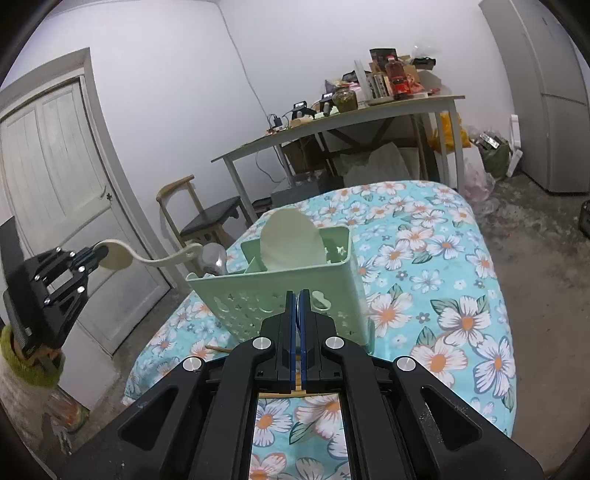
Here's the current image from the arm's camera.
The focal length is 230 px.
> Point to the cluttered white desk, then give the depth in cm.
[350, 118], 75.7 cm
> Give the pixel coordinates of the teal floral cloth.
[443, 281]
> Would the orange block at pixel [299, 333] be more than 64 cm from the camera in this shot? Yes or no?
I can't see the orange block here.
